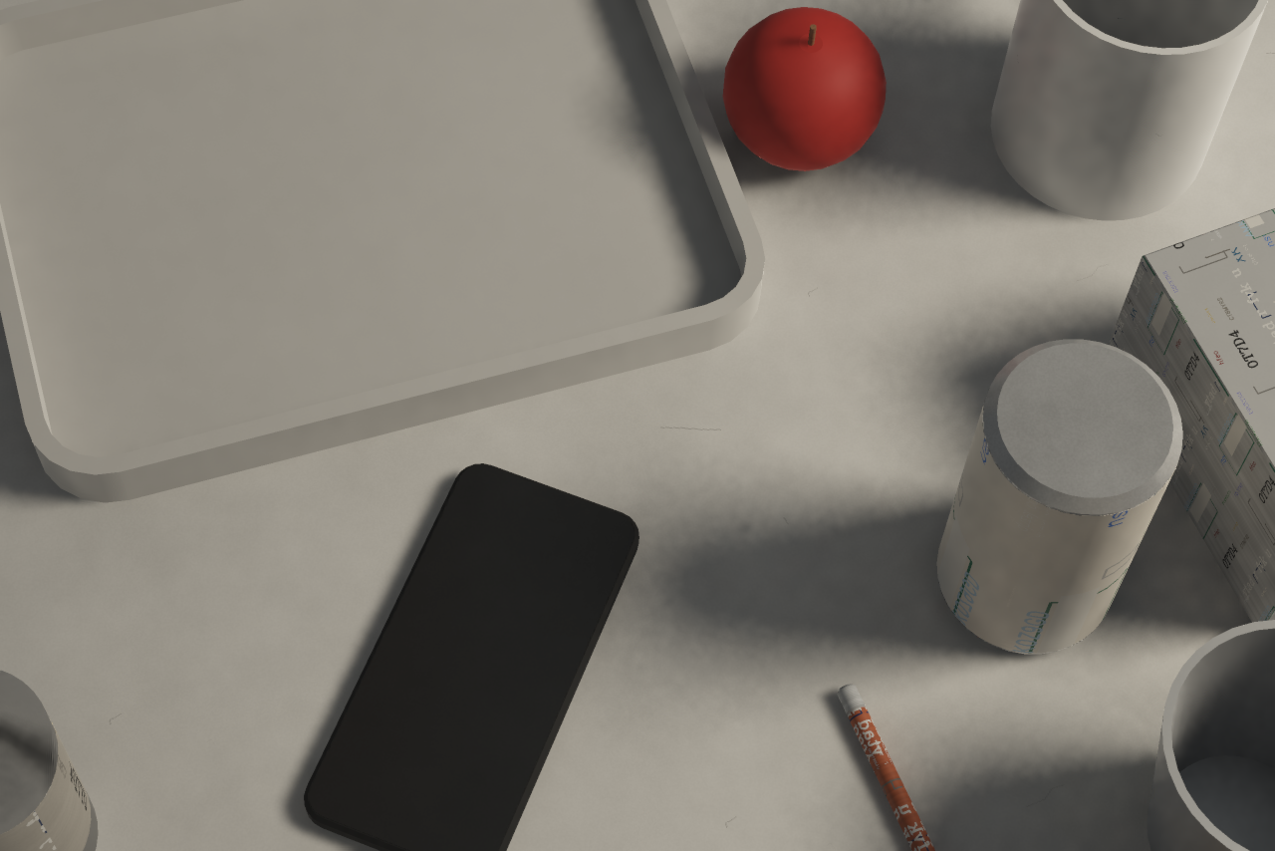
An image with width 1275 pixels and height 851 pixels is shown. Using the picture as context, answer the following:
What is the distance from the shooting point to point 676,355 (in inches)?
37.12

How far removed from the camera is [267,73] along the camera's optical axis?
1002 mm

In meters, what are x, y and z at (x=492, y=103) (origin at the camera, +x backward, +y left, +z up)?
(-0.998, 0.060, 0.132)

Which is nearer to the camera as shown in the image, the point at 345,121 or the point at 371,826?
the point at 371,826

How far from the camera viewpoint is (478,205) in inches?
38.32

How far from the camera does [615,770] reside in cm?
86.3

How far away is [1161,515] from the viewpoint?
36.13 inches

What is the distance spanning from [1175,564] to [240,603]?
34.8cm

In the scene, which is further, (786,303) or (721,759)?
(786,303)

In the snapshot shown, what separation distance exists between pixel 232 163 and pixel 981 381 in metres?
0.312

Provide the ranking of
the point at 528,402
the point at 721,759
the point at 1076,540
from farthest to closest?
the point at 528,402 → the point at 721,759 → the point at 1076,540

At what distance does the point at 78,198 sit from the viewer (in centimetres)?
97.0

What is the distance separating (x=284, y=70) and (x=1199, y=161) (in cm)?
37.5

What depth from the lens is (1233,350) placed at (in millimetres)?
860

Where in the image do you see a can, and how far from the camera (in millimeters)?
[1057,493], 784 millimeters

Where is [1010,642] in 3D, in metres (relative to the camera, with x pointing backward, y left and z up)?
(-0.878, -0.135, -0.078)

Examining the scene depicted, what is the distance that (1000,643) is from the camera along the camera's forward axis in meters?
0.882

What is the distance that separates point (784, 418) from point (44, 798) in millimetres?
317
